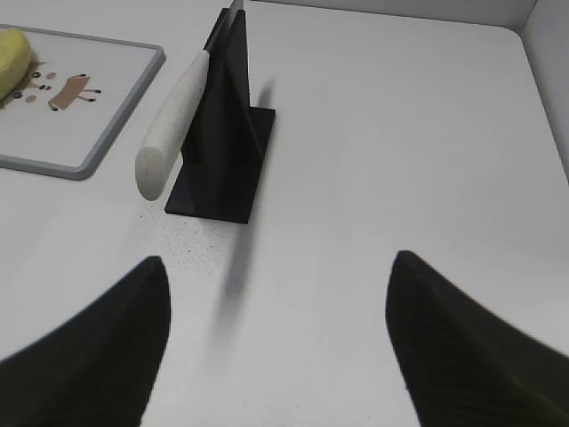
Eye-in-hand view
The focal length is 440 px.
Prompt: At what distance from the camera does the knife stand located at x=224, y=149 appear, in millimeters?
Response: 387 mm

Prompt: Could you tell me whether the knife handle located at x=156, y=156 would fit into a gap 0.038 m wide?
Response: yes

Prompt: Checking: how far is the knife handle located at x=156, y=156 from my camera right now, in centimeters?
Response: 24.7 cm

